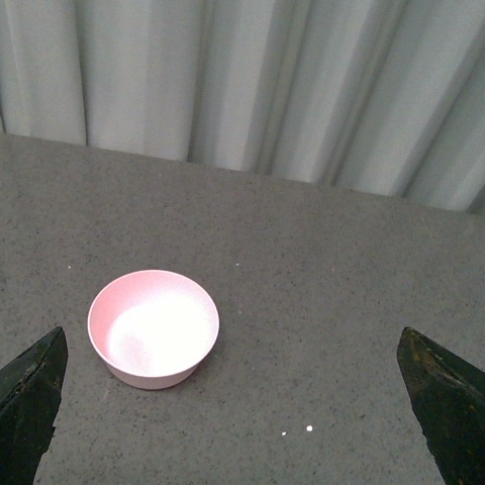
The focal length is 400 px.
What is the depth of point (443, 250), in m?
0.561
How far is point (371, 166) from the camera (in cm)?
66.3
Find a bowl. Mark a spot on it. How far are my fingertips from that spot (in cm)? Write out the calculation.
Where the fingertips would meet: pixel (224, 337), depth ~ 10.0 cm
Bowl: pixel (153, 318), depth ~ 41.4 cm
Ahead = object depth - fingertip depth = 41.4 - 10.0 = 31.4 cm
Right of the fingertips ~ -4.8 cm
Down from the fingertips ~ 5.1 cm
Total distance = sqrt(ahead**2 + right**2 + down**2) = sqrt(31.4**2 + (-4.8)**2 + 5.1**2) = 32.2 cm
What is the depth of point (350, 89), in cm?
58.0
